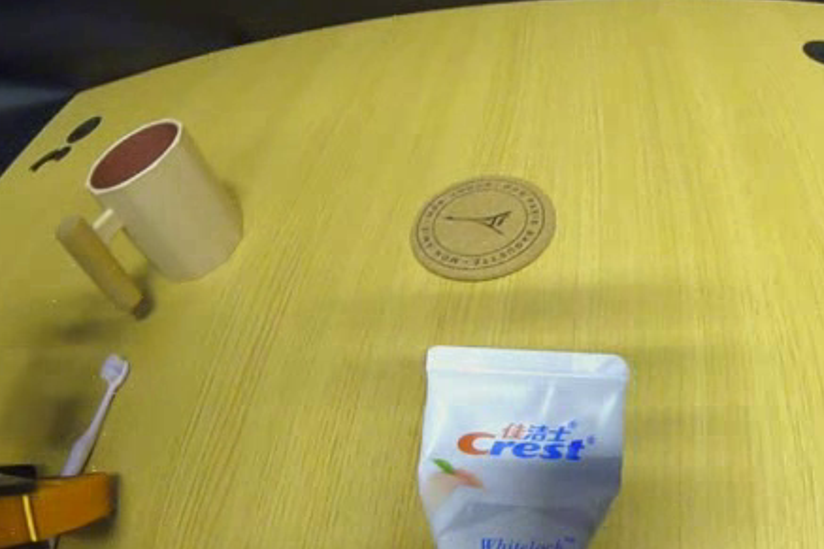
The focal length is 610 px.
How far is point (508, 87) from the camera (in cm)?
49.0
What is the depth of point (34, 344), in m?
0.39
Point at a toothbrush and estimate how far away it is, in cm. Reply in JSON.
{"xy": [117, 368], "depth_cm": 35.1}
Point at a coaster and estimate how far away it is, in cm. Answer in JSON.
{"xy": [487, 227], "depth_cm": 38.2}
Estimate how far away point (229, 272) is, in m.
0.40
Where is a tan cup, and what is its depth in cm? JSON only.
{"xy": [168, 202], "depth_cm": 34.9}
